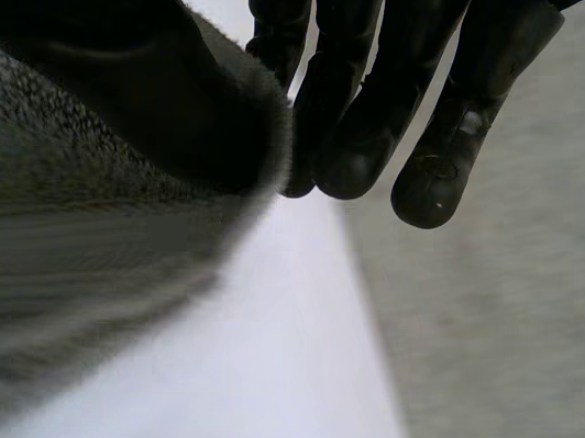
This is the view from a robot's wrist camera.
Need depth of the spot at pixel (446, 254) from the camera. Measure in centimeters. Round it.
I'd say 58cm.

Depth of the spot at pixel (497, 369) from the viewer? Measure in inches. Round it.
Roughly 22in from the viewpoint.

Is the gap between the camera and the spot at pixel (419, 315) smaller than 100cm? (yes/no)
Yes.

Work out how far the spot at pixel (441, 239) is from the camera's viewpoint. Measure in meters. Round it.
About 0.58m from the camera.

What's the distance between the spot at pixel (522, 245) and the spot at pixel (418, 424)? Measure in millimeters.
Roughly 293mm in a straight line.

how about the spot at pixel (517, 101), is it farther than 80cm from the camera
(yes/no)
No.

